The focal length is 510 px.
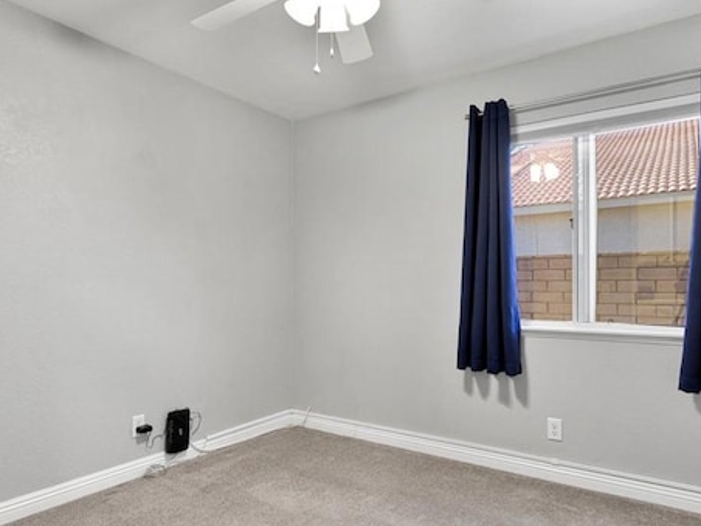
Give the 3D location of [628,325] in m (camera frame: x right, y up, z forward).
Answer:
(1.45, -0.32, 2.71)

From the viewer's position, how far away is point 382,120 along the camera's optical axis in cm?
348

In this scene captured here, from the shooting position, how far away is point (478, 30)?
2.58 metres

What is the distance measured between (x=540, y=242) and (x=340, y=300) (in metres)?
1.42

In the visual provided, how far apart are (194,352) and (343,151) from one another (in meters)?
1.74

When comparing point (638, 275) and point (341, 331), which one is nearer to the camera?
point (638, 275)

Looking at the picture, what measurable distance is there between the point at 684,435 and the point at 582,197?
4.16 ft

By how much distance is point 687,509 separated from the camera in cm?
244

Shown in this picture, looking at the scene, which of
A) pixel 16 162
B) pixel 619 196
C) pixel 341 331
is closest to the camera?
pixel 16 162

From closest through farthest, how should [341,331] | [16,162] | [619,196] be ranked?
[16,162]
[619,196]
[341,331]

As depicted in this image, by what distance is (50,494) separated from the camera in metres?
2.36

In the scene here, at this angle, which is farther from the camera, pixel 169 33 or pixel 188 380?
pixel 188 380

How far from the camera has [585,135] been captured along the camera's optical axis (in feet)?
9.27

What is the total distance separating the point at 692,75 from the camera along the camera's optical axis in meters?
2.48

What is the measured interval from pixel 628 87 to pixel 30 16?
9.68 feet

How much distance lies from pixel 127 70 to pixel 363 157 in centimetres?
159

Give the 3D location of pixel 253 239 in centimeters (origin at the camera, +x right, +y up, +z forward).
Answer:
(-70, 17, 360)

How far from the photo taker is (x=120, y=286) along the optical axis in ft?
8.93

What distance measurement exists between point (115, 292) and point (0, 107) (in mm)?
1027

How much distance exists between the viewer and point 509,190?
2.86 m

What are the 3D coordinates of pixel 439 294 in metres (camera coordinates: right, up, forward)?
(0.56, -0.20, 3.22)

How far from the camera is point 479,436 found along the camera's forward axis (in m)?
3.04

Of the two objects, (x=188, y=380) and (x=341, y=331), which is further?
(x=341, y=331)
